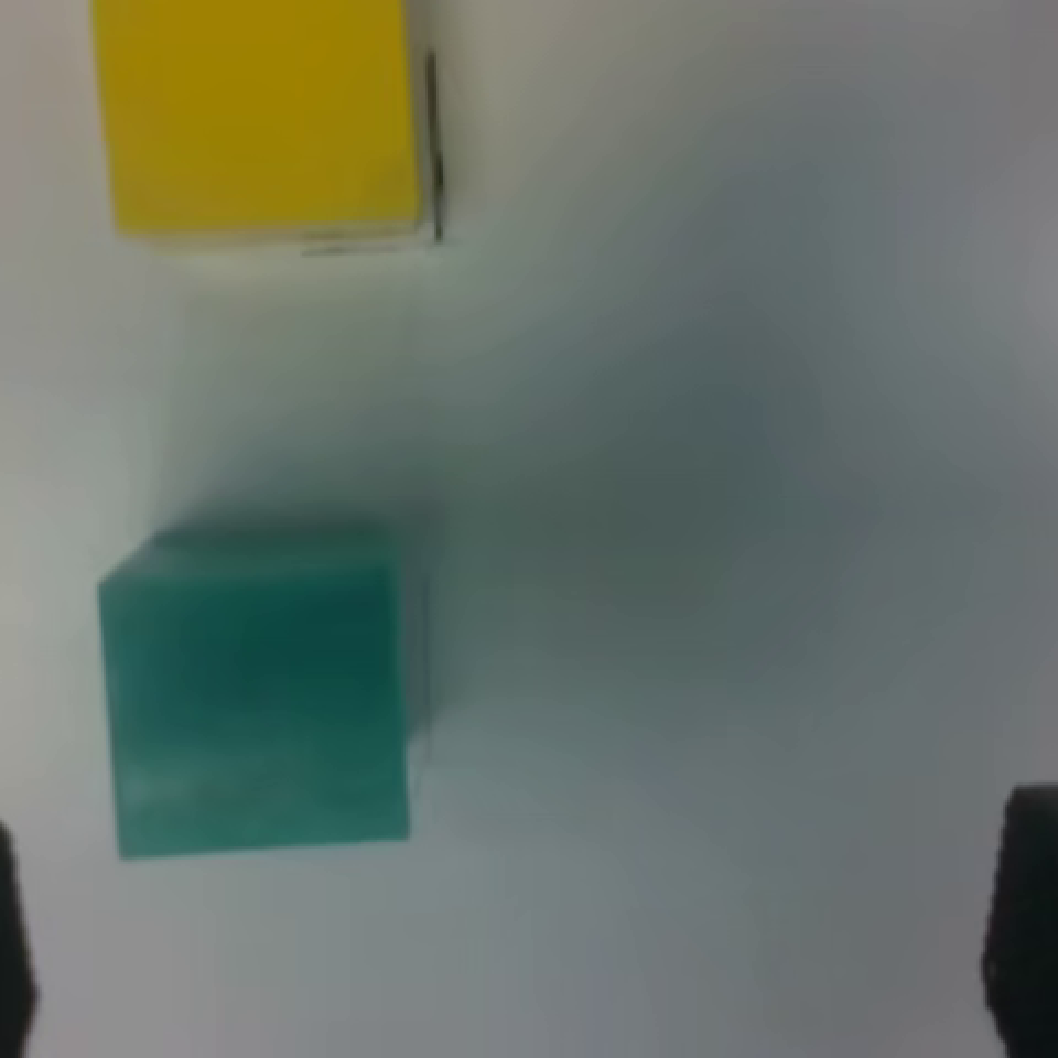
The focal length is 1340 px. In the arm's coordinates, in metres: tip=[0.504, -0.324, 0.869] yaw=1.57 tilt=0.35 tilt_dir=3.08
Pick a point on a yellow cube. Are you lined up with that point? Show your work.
Yellow cube: at (258, 111)
Where the gripper would land: (433, 691)
Gap right in the picture ≈ -0.025 m
Gap up in the picture ≈ 0.083 m
Picture right, in the arm's axes = (cos(yaw), sin(yaw)) = (cos(1.57), sin(1.57)) = (0.001, 1.000)
Picture up, in the arm's axes = (-sin(yaw), cos(yaw)) = (-1.000, 0.001)
Move = gap right × picture right + gap up × picture up = -0.025 × (0.001, 1.000) + 0.083 × (-1.000, 0.001) = (-0.083, -0.025) m
Target = tip + move = (0.504, -0.324) + (-0.083, -0.025) = (0.421, -0.349) m
Distance to move = √((-0.083)² + (-0.025)²) = 0.087 m
Lined up (within 0.02 m)? 0.087 ≥ 0.02, so no
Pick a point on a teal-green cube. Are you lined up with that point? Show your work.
Teal-green cube: at (258, 688)
Where the gripper would land: (433, 691)
Gap right in the picture ≈ -0.026 m
Gap up in the picture ≈ 0.005 m
Picture right, in the arm's axes = (cos(yaw), sin(yaw)) = (cos(1.57), sin(1.57)) = (0.001, 1.000)
Picture up, in the arm's axes = (-sin(yaw), cos(yaw)) = (-1.000, 0.001)
Move = gap right × picture right + gap up × picture up = -0.026 × (0.001, 1.000) + 0.005 × (-1.000, 0.001) = (-0.005, -0.026) m
Target = tip + move = (0.504, -0.324) + (-0.005, -0.026) = (0.499, -0.350) m
Distance to move = √((-0.005)² + (-0.026)²) = 0.026 m
Lined up (within 0.02 m)? 0.026 ≥ 0.02, so no
